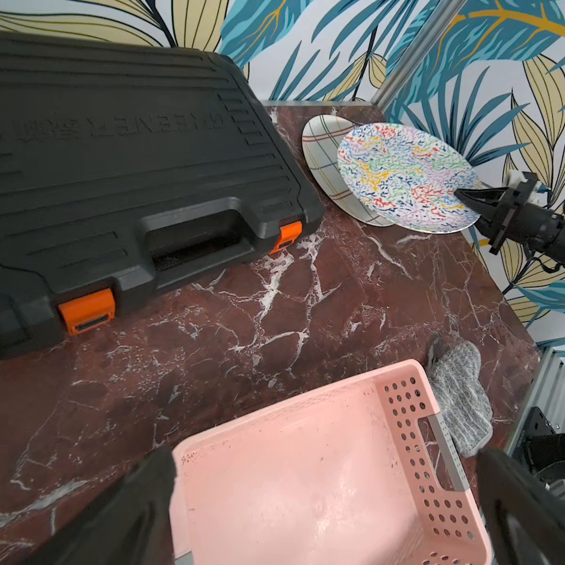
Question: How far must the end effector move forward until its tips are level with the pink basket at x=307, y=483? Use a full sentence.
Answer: The approach depth from the fingertips to the pink basket at x=307, y=483 is about 15.4cm.

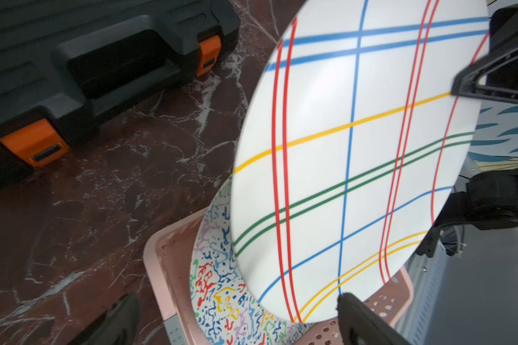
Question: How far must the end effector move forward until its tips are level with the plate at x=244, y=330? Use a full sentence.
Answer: The approach depth from the fingertips to the plate at x=244, y=330 is about 8.4cm.

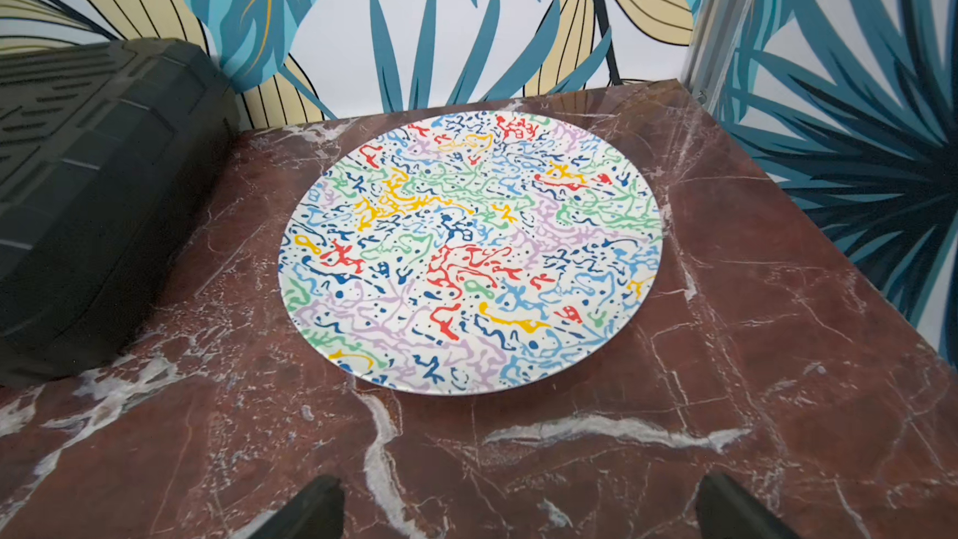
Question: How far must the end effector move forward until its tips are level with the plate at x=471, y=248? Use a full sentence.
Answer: The approach depth from the fingertips to the plate at x=471, y=248 is about 17.7cm.

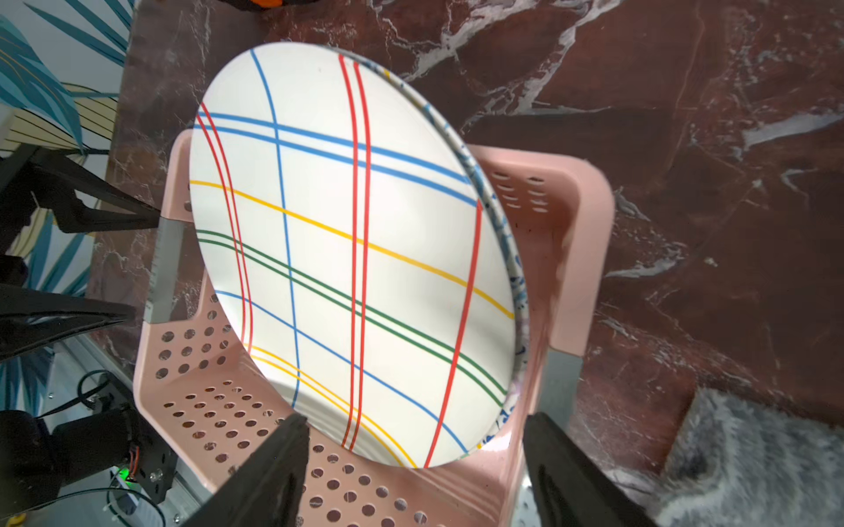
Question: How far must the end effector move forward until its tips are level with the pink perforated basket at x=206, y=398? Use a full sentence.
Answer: The approach depth from the fingertips to the pink perforated basket at x=206, y=398 is about 11.7cm.

